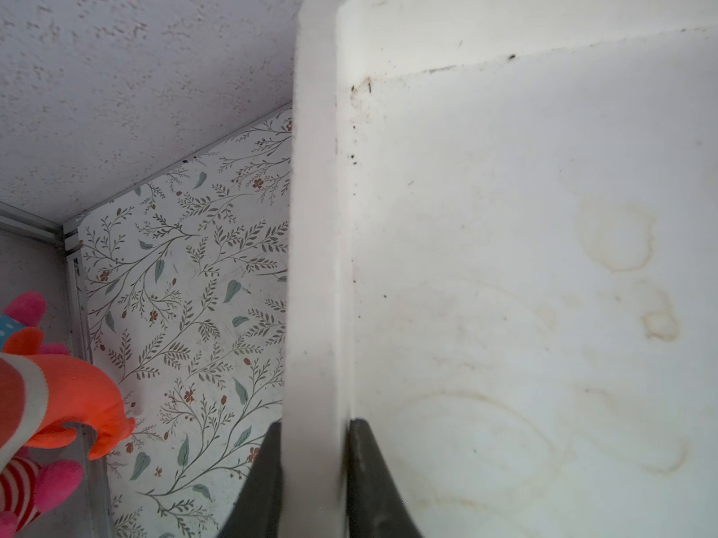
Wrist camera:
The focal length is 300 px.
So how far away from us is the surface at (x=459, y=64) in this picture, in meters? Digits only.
0.131
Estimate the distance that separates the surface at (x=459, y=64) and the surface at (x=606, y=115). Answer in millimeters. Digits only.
58
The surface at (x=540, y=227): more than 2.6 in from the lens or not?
yes
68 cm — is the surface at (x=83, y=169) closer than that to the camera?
yes
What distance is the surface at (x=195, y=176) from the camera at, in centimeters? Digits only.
42.4
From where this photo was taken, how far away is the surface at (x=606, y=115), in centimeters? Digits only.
12.3
